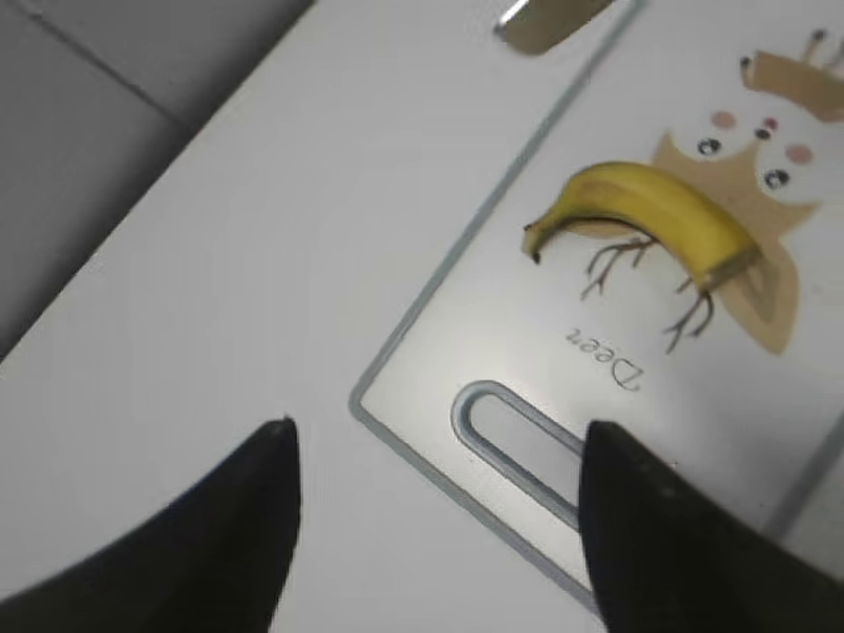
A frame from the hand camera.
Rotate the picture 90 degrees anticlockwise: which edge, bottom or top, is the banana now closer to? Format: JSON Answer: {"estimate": "top"}
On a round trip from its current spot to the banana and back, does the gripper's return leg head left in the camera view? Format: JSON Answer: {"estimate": "yes"}
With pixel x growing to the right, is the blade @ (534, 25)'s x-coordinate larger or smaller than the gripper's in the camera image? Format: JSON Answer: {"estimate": "larger"}
